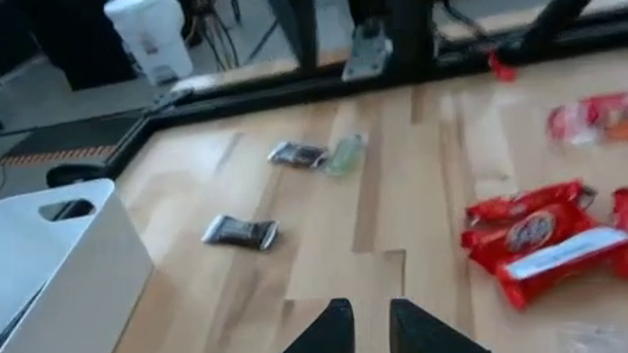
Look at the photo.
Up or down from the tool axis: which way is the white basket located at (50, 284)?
down
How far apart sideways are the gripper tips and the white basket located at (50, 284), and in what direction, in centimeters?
left: 18.4 centimeters
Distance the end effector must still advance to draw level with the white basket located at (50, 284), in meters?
0.154 meters
